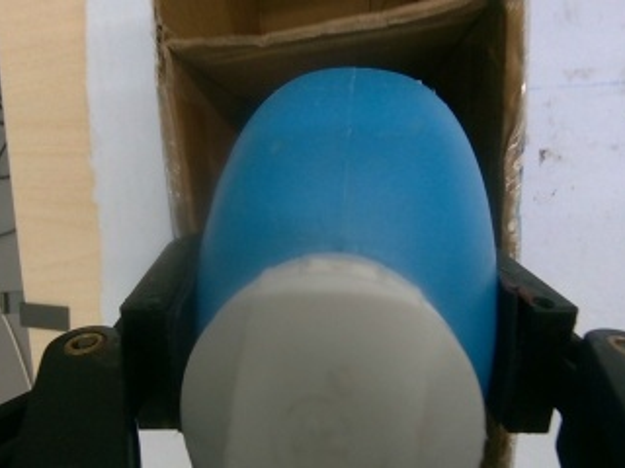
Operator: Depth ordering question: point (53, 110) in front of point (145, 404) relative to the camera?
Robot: No.
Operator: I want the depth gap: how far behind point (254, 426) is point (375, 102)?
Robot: I'd say 0.026 metres.
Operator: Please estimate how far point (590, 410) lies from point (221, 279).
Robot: ~0.063 metres
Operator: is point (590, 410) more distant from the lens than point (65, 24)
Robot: No.
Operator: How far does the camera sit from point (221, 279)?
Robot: About 0.077 metres from the camera.
